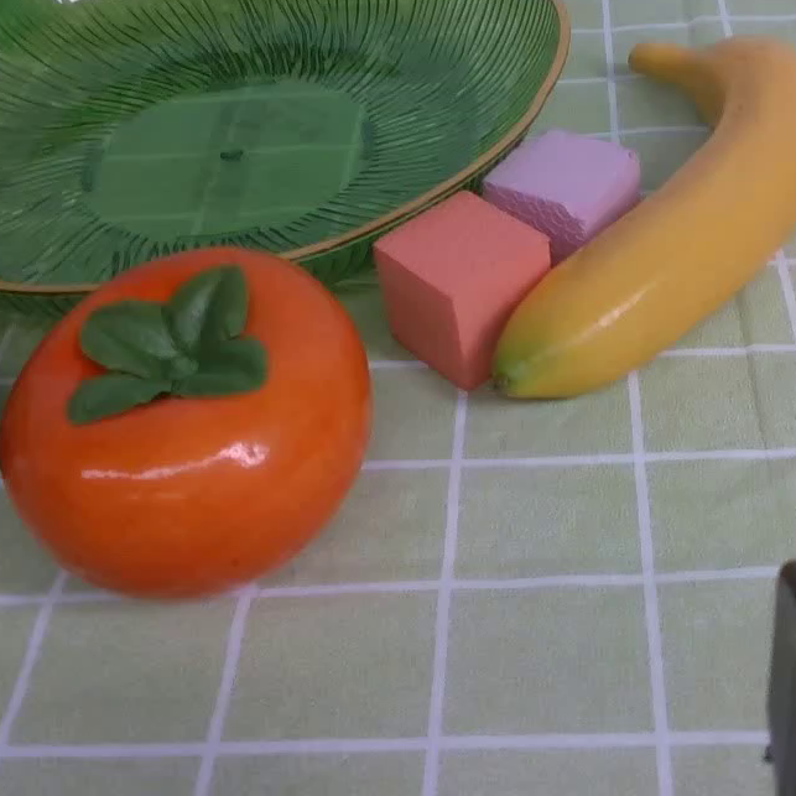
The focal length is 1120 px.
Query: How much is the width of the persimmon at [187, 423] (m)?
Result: Side to side, the width of the persimmon at [187, 423] is about 0.083 m.
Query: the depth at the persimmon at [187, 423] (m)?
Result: From the lens, the persimmon at [187, 423] is about 0.232 m away.
